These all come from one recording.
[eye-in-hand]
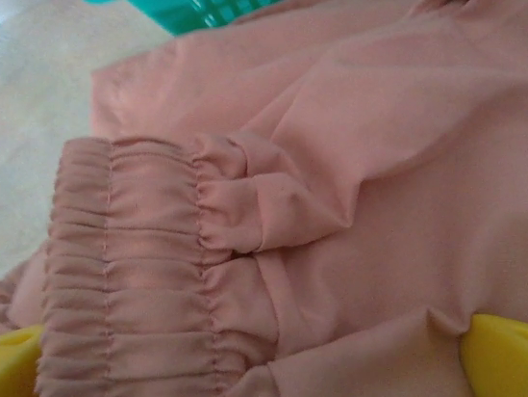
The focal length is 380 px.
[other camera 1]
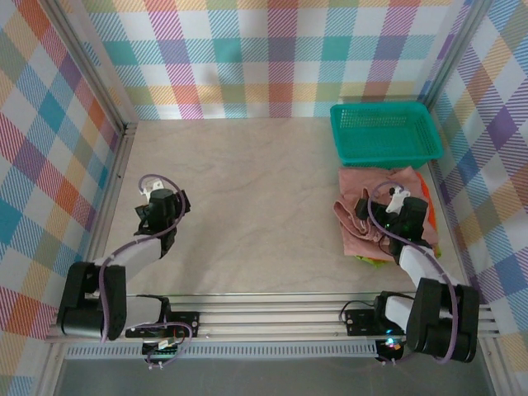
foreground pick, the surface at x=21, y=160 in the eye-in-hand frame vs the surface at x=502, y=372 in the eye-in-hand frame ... surface at x=502, y=372 in the eye-in-hand frame
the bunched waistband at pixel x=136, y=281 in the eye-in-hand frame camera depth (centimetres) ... 8.2
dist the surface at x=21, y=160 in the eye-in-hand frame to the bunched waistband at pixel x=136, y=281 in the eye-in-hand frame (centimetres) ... 31.5
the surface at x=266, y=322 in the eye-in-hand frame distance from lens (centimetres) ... 8.7
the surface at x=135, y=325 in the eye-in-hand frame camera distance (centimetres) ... 7.8
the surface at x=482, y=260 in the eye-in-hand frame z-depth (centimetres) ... 9.4
